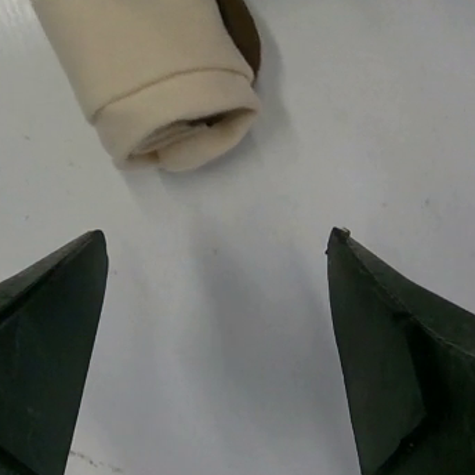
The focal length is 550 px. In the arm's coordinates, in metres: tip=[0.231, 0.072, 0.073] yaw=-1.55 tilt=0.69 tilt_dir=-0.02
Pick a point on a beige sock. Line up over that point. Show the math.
Beige sock: at (156, 69)
Spot straight below the gripper: (216, 193)
Error right in the picture ≈ -0.017 m
Error up in the picture ≈ 0.047 m
Picture right, in the arm's axes = (cos(yaw), sin(yaw)) = (cos(-1.55), sin(-1.55)) = (0.021, -1.000)
Picture up, in the arm's axes = (-sin(yaw), cos(yaw)) = (1.000, 0.021)
Move = error right · picture right + error up · picture up = -0.017 · (0.021, -1.000) + 0.047 · (1.000, 0.021) = (0.047, 0.018) m
Goal = tip + move = (0.231, 0.072) + (0.047, 0.018) = (0.278, 0.090) m
Distance to move = √(0.047² + 0.018²) = 0.050 m
Already lined up (within 0.02 m)? 0.050 ≥ 0.02, so no
